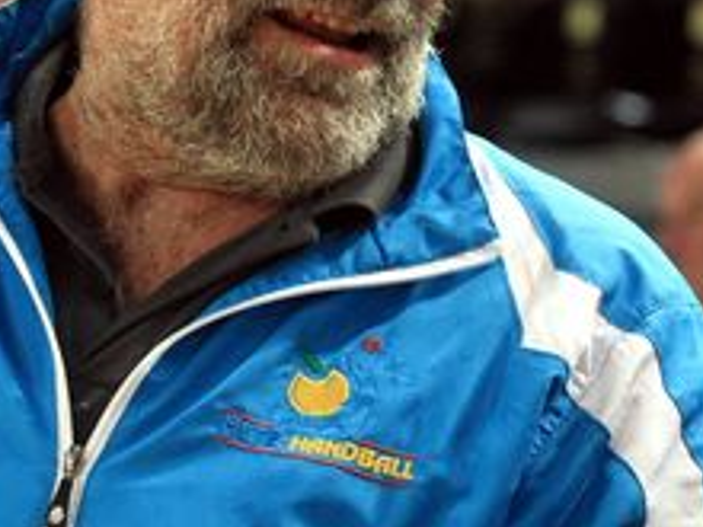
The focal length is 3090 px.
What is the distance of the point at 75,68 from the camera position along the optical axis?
3.09m

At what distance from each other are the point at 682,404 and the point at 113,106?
0.64 metres

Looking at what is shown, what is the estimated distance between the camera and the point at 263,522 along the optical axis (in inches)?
103

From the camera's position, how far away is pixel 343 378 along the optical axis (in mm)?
2686

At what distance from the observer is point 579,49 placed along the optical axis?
8.16m

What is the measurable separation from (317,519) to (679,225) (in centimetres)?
317

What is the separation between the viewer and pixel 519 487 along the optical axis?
2.64 meters

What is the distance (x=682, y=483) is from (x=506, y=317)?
0.70ft

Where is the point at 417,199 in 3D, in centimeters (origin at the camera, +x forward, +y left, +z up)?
(279, -6, 6)

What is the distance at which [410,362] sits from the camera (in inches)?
106

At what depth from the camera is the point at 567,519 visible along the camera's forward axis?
2.64 metres

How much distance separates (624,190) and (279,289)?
485 centimetres

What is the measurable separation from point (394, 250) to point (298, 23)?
247 millimetres

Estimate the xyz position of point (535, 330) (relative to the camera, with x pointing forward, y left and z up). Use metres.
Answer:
(2.70, -0.16, -0.06)

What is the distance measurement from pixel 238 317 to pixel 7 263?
0.25 m

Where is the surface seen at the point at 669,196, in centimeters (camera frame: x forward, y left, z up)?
(583, -60, 13)

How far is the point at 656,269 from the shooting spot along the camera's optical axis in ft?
9.11

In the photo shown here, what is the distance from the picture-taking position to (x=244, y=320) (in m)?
2.73
